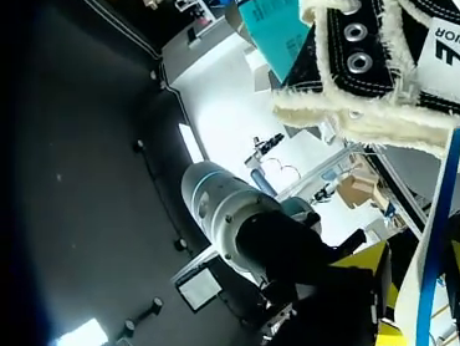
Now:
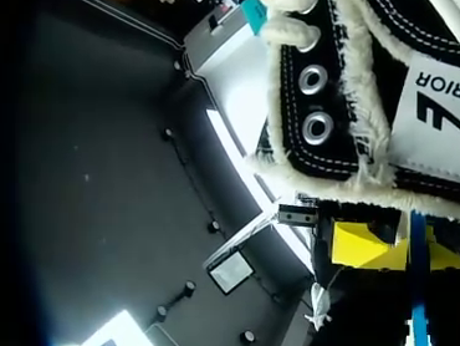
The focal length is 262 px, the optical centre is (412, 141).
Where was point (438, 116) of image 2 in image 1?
[450, 55]
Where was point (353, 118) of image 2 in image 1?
[388, 57]
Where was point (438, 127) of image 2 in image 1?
[449, 63]
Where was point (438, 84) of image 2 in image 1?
[449, 35]
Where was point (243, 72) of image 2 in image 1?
[216, 90]
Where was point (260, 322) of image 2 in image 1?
[229, 345]
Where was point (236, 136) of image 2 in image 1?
[207, 154]
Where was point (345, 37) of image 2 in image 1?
[382, 7]
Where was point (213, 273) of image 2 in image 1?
[181, 288]
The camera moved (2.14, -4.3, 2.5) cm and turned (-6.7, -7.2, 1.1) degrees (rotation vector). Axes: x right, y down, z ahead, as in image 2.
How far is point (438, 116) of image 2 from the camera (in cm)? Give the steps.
Same point in image 1: (450, 55)
Lens distortion: small
Corrected for the turn = (450, 55) rotated by (6.7, 7.2, -1.1) degrees = (485, 15)
Parallax in y = 15 − 116 = -101 px
Pixels from centre = 15 − 141 = -126 px
Depth = (focal length × move down − pixels from centre × move ahead) ÷ parallax = (262 × (-4.3) − (-126) × 2.5) ÷ (-101) = (-1126.6 − (-315)) ÷ (-101) = -811.6 ÷ (-101) = 8.0 cm
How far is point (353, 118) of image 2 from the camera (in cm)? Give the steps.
Same point in image 1: (388, 57)
Lens distortion: small
Corrected for the turn = (388, 57) rotated by (6.7, 7.2, -1.1) degrees = (419, 22)
Parallax in y = 22 − 118 = -96 px
Pixels from centre = 22 − 141 = -119 px
Depth = (focal length × move down − pixels from centre × move ahead) ÷ parallax = (262 × (-4.3) − (-119) × 2.5) ÷ (-96) = (-1126.6 − (-297.5)) ÷ (-96) = -829.1 ÷ (-96) = 8.6 cm
